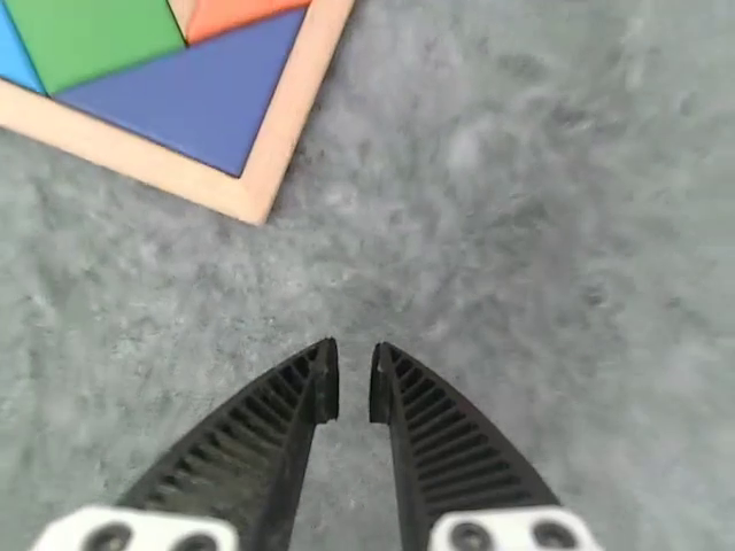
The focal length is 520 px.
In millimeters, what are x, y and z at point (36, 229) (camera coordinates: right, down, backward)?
(-90, -12, -136)

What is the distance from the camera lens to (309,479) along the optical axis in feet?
0.491

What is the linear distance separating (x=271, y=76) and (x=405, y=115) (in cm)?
3.9

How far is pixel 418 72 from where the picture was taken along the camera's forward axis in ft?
0.496

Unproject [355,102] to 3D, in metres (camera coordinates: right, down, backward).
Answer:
(-0.007, -0.050, -0.149)

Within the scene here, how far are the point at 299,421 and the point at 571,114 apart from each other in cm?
12.1

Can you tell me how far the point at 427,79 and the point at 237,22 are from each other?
54 mm

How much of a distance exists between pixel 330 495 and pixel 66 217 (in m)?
0.105

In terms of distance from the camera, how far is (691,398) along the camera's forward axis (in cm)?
16.7

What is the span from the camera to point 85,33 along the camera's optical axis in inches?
5.03

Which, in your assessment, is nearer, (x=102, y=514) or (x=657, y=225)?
(x=102, y=514)

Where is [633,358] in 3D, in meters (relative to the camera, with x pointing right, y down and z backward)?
(0.080, 0.026, -0.164)

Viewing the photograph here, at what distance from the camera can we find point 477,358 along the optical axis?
0.156 metres

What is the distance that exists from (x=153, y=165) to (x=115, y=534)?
0.092m

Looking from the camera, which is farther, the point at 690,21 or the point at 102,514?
the point at 690,21

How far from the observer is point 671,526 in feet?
0.551

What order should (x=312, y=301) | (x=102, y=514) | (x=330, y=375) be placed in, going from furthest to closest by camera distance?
(x=312, y=301), (x=330, y=375), (x=102, y=514)

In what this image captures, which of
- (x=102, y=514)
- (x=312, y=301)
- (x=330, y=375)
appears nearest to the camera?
(x=102, y=514)

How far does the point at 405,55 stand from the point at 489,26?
0.027 metres

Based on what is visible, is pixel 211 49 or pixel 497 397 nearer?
pixel 211 49

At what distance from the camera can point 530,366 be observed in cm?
15.9

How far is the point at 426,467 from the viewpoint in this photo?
0.091m

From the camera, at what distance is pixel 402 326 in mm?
152
